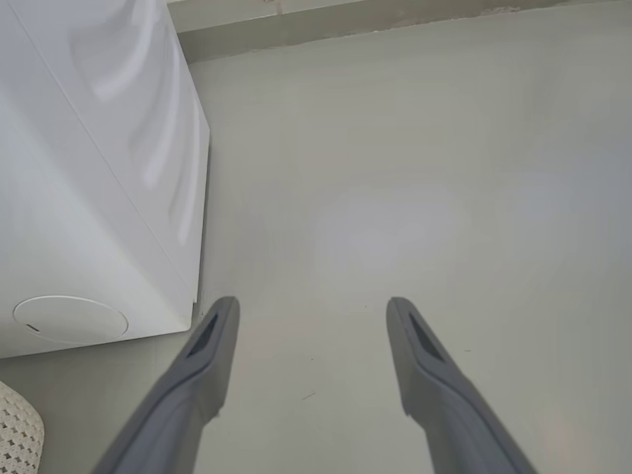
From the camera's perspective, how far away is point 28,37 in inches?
8.46

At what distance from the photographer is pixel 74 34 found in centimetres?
26.8

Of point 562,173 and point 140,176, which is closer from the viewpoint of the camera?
point 140,176

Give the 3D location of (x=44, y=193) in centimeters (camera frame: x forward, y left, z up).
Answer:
(23.7, 17.8, 2.8)

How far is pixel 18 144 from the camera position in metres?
0.21

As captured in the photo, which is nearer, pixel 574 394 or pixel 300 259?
pixel 574 394

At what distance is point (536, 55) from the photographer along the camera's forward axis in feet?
2.52

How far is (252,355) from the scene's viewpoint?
0.42 meters

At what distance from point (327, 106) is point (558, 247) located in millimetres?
460

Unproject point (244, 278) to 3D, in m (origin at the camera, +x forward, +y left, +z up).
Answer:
(0.493, 0.096, -0.056)

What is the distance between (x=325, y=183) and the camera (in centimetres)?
59.5

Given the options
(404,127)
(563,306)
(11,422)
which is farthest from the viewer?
(404,127)

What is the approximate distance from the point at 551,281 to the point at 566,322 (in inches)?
2.08

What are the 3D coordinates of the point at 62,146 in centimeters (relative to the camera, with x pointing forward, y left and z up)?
(23.6, 16.4, 5.9)

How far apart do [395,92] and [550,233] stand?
1.281ft

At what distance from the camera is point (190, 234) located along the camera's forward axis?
46.5cm

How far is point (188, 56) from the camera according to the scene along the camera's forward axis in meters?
0.90

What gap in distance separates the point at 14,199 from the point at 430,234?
0.45m

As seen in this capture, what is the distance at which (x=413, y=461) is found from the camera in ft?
1.14

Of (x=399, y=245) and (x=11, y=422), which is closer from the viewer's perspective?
(x=11, y=422)

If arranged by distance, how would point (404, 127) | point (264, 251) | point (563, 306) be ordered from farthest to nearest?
point (404, 127) → point (264, 251) → point (563, 306)

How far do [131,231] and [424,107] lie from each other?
566mm

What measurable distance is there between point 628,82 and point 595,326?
52.3cm
